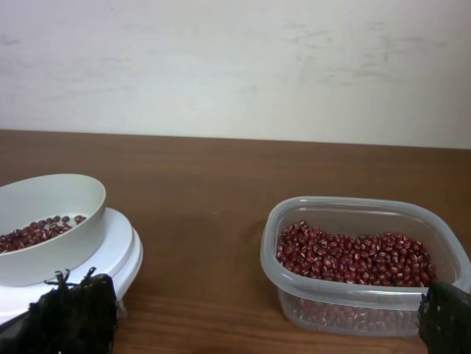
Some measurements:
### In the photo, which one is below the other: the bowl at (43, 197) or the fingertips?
the fingertips

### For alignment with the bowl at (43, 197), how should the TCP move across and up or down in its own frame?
237 millimetres to the left, then 83 millimetres down

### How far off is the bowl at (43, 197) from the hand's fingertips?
329 millimetres

